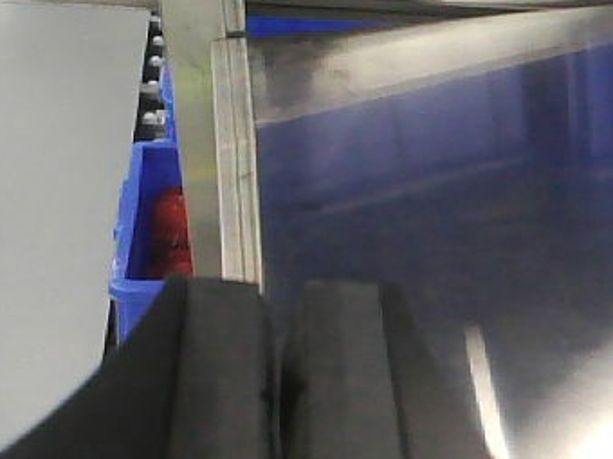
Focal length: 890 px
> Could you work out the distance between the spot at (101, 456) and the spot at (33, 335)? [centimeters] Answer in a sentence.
The distance separating the spot at (101, 456) and the spot at (33, 335) is roughly 153.0 centimeters.
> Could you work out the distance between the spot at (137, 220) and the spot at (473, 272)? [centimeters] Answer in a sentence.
The distance separating the spot at (137, 220) and the spot at (473, 272) is roughly 69.1 centimeters.
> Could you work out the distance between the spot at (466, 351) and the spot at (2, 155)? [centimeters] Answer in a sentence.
The distance separating the spot at (466, 351) and the spot at (2, 155) is roughly 197.1 centimeters.
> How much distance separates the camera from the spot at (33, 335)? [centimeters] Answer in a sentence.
The spot at (33, 335) appears at a camera distance of 153.2 centimeters.
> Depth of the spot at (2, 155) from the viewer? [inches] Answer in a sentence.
Seen from the camera, the spot at (2, 155) lies at a depth of 83.8 inches.
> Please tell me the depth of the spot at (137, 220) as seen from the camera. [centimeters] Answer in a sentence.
From where the picture was taken, the spot at (137, 220) is about 101.6 centimeters away.
